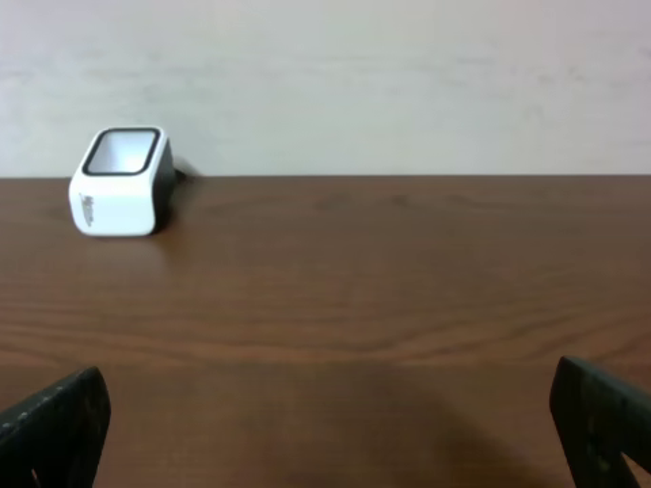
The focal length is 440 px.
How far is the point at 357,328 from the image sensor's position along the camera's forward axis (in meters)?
0.346

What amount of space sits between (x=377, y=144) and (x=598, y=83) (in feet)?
0.911

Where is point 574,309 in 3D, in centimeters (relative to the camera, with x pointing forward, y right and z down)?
(36.3, 20.5, 5.4)

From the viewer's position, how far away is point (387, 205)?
52.5 cm

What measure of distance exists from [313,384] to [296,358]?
27 mm

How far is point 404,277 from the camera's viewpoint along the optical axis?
1.319 feet

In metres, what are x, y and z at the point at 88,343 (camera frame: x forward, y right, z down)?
(0.332, -0.180, 0.076)

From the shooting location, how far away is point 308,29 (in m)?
0.507

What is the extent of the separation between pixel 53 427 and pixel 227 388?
0.754 ft

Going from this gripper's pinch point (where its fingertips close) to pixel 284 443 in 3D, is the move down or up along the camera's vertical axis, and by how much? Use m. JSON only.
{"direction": "down", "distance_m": 0.085}

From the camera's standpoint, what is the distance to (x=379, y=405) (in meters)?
0.284

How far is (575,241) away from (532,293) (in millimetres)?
116

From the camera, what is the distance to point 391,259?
426mm

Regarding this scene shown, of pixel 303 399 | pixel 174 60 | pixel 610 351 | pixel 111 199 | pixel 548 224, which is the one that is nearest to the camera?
pixel 303 399

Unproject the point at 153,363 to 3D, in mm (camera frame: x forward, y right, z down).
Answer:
(315, -123, 86)

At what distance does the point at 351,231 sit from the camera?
47.5 cm

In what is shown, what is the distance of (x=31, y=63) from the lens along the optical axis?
0.525 metres

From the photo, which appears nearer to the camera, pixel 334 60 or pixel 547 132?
pixel 334 60

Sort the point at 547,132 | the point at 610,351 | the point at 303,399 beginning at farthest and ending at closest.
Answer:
the point at 547,132
the point at 610,351
the point at 303,399

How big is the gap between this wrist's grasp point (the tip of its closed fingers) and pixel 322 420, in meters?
0.195

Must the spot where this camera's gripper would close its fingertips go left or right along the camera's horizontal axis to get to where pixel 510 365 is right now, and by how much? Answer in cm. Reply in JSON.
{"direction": "right", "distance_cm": 13.2}

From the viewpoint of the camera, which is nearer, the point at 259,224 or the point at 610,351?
the point at 610,351

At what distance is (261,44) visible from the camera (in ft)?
1.688

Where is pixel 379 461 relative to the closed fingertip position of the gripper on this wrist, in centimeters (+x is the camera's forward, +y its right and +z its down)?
(15.6, 3.2, 9.0)

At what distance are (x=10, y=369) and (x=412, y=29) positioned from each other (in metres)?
0.509

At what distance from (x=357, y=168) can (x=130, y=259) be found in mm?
310
